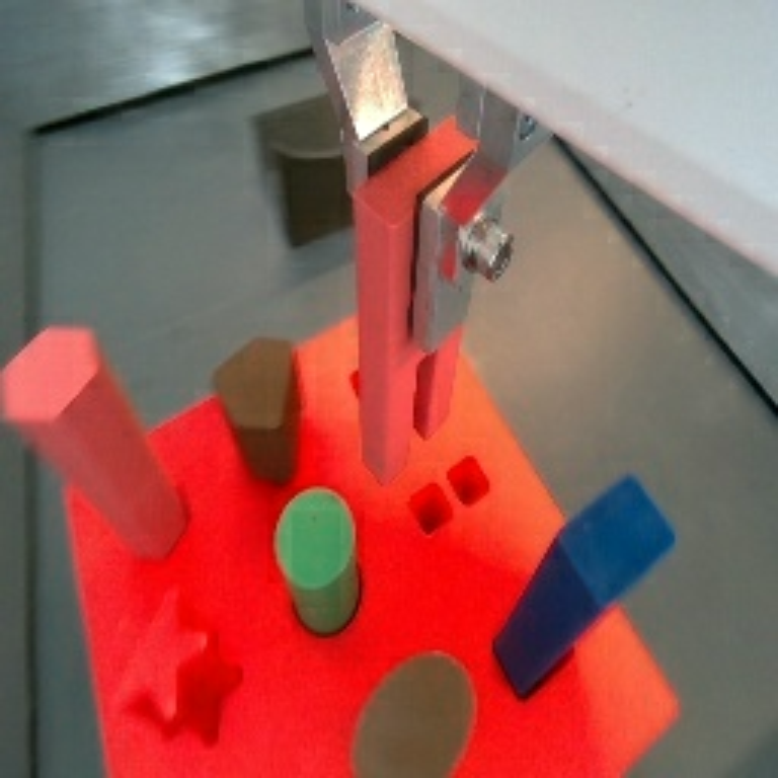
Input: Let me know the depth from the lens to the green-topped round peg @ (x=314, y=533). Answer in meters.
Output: 0.197 meters
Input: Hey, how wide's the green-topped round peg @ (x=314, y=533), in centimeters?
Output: 3.0 centimeters
